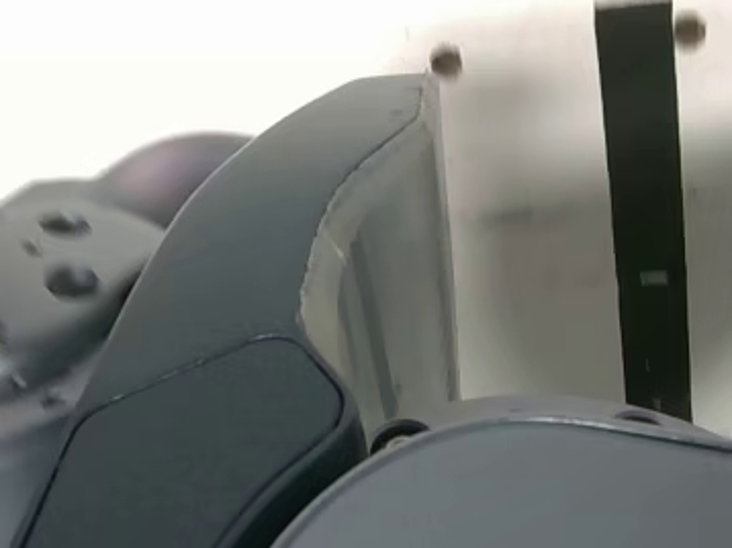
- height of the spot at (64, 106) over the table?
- 0.0 cm
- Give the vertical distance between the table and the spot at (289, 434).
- 16.1 cm
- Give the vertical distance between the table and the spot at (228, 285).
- 14.5 cm
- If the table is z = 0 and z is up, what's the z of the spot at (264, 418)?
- 16.0 cm
